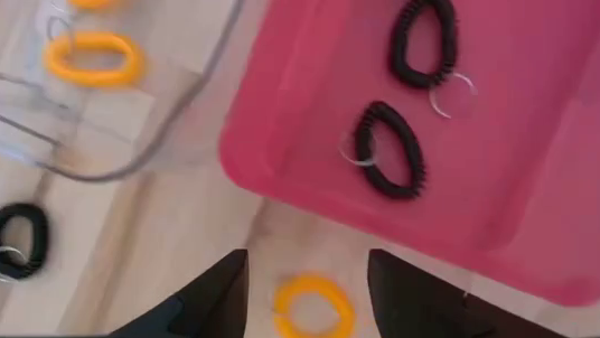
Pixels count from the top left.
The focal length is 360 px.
For the quickest grab of the black keychain at (x=16, y=237), should the gripper parked at the left or right edge of the picture be used?
left
Which direction, left or right, should a viewer glance to move from the orange keychain at (x=312, y=311) over to the black keychain at (x=16, y=237) in this picture?
left
